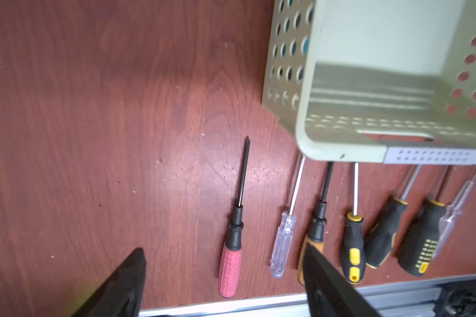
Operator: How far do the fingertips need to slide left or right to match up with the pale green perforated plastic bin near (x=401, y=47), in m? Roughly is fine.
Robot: right 0.17 m
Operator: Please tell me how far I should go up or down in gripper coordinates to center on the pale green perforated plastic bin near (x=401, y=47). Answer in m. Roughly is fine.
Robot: up 0.06 m
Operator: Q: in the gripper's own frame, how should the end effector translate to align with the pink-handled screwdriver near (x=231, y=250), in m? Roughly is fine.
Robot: right 0.00 m and down 0.12 m
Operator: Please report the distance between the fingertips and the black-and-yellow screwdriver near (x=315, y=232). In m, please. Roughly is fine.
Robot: 0.18 m
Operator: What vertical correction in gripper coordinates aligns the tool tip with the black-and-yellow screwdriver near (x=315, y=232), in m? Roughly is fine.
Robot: down 0.11 m
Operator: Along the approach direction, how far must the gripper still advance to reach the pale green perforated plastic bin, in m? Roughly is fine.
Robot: 0.15 m
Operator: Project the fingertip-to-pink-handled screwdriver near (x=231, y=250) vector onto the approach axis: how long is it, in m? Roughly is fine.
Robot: 0.08 m
